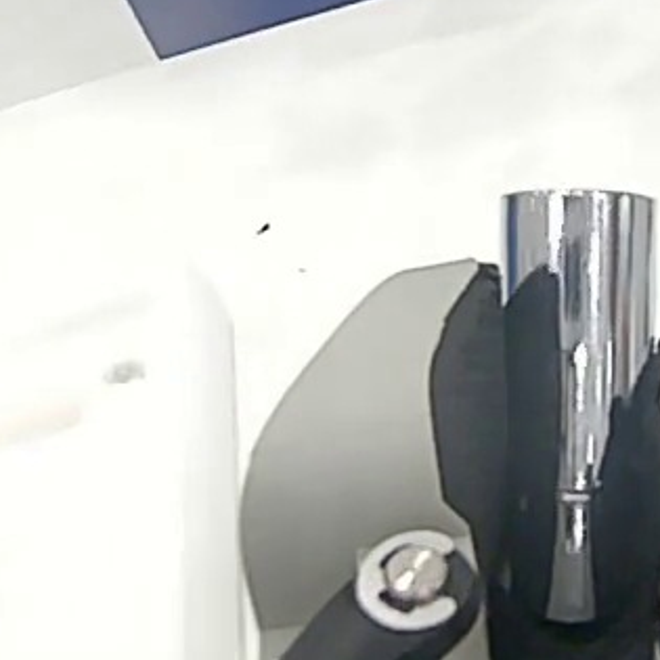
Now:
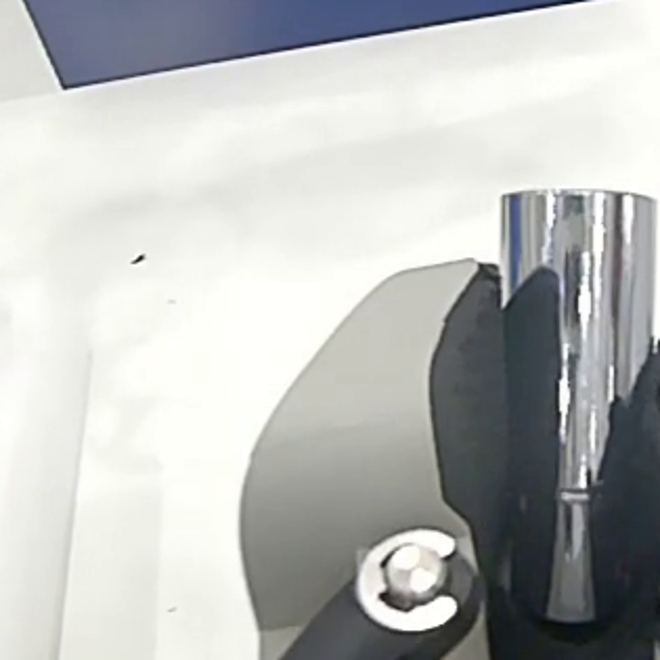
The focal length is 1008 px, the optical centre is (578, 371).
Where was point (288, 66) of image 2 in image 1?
[383, 11]
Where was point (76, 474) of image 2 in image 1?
[235, 452]
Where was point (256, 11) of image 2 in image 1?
out of view
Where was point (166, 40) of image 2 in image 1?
out of view
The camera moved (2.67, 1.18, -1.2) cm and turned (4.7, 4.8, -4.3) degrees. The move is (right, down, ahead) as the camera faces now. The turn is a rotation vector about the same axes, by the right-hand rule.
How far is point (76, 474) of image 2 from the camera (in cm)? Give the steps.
In image 1: (235, 452)
Lens distortion: too large to triangulate
Estimated depth ≈ 39.8 cm
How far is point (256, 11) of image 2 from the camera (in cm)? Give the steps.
In image 1: out of view, so can't triangulate
Estimated depth ≈ 67.1 cm
